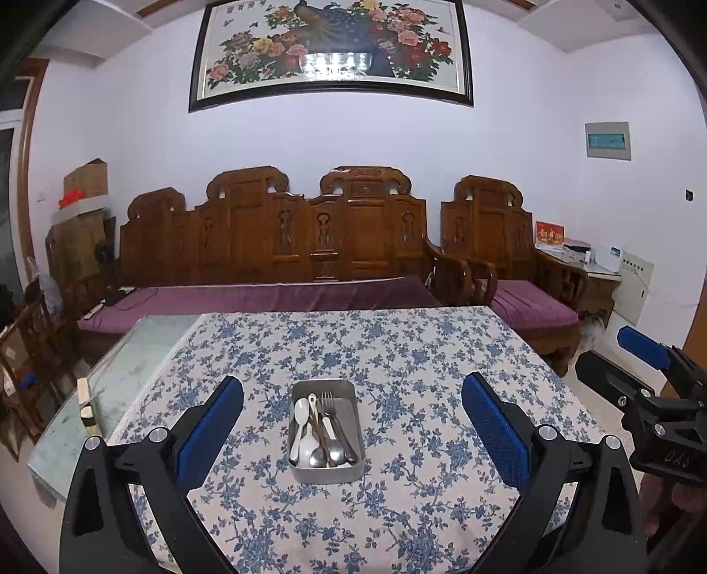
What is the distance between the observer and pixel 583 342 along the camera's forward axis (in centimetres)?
132.3

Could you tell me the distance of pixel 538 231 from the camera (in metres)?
1.53

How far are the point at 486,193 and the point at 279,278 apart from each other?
4.512ft

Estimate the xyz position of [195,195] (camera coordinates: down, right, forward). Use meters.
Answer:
(-0.663, -0.996, 1.419)

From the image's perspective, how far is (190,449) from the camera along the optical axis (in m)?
0.06

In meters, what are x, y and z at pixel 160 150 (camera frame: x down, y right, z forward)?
(-1.000, -1.285, 1.266)

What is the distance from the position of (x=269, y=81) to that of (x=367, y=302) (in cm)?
143.3

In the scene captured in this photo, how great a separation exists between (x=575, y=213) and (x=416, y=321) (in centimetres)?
180.4

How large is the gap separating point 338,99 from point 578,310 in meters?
1.82

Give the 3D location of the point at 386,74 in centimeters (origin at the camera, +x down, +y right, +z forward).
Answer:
(-134.7, 20.1, 119.7)

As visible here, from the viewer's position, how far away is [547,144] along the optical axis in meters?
1.35

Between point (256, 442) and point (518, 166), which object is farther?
point (518, 166)

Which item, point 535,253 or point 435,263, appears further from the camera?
point 535,253

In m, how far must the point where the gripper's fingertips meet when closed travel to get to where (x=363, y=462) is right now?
0.31

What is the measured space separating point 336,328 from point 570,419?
698 millimetres

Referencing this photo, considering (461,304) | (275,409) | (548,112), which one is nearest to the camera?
(275,409)

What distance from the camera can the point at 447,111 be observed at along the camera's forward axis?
1.30 m

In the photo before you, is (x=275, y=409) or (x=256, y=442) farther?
(x=275, y=409)

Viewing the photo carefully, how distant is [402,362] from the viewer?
667 millimetres

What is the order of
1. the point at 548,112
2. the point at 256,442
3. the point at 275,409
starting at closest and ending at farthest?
the point at 256,442, the point at 275,409, the point at 548,112

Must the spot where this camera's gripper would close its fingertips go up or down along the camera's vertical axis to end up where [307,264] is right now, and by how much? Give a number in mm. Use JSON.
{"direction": "up", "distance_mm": 237}

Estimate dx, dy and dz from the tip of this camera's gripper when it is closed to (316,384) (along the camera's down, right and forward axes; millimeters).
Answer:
(136, -74, 400)

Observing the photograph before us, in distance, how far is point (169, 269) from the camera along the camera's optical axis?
1459 millimetres

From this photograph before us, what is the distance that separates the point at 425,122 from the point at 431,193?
0.45 meters

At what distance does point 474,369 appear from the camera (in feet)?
2.06

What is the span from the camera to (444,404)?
20.77 inches

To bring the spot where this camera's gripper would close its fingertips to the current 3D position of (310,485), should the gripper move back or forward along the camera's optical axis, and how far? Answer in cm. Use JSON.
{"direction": "forward", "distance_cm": 22.8}
